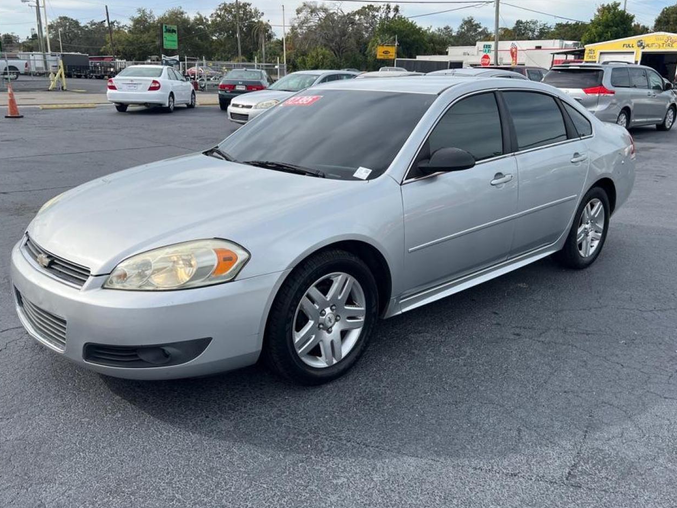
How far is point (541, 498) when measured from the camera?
2506 millimetres

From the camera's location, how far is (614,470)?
8.81 feet

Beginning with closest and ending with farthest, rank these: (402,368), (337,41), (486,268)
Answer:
(402,368)
(486,268)
(337,41)

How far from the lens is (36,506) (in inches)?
94.2

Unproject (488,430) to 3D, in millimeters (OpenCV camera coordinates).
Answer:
(717, 845, 2948)

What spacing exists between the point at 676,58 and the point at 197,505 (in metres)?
60.4

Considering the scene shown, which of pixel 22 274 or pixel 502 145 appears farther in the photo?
pixel 502 145

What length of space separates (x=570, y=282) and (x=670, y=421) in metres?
2.04

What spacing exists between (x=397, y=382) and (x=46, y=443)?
176 cm

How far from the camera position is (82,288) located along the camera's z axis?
9.27ft

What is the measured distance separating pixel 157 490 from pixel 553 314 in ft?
9.71

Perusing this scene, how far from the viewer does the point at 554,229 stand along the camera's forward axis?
475 cm

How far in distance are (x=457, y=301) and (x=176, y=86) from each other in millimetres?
18604

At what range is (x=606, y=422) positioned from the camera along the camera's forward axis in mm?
3041

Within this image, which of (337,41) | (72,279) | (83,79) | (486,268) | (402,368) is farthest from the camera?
(337,41)

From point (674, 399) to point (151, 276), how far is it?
275 centimetres

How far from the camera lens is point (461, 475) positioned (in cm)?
263

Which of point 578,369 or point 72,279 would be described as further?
point 578,369

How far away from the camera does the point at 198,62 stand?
4291 centimetres

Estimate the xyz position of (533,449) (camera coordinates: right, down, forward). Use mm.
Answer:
(888, 892, 2813)

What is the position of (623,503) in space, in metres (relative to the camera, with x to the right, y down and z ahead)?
(1.14, 1.00, 2.48)

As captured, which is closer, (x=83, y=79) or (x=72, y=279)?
(x=72, y=279)

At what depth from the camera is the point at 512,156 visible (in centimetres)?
424
